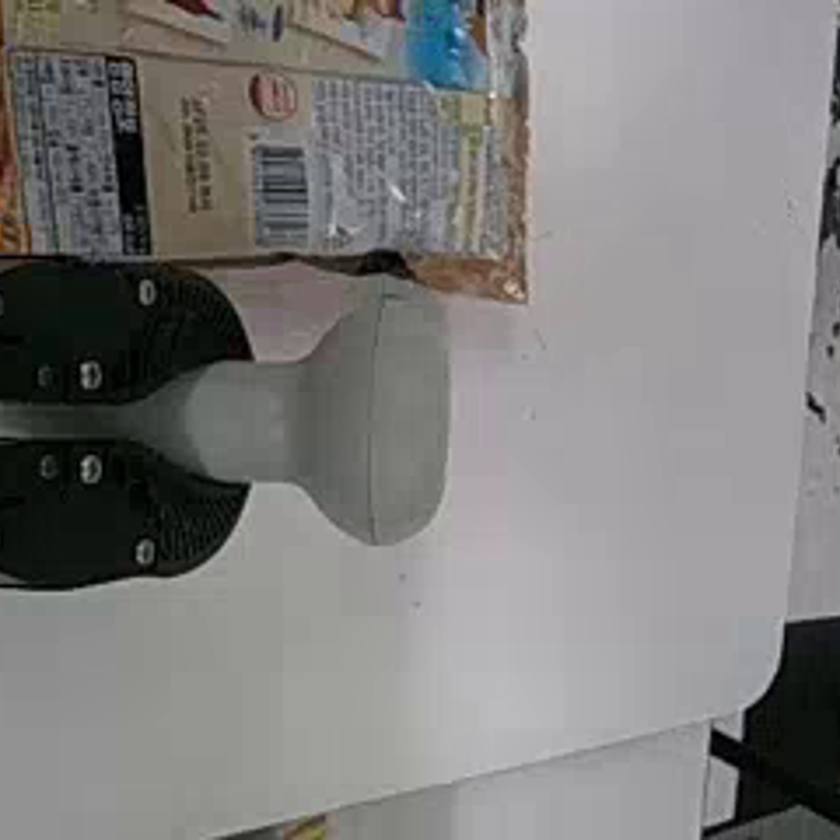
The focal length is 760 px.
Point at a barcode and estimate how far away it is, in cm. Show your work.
Position in the image: (281, 187)
Edge pixels: (281, 148), (281, 246)
Apparent span = 246 - 148 = 98 px
Actual span ≈ 3.2 cm
Depth = focal length × actual span / apparent span = 760 × 3.2 / 98 = 24.8 cm
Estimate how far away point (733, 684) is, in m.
0.47
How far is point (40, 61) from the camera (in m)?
0.22
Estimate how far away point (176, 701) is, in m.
0.30
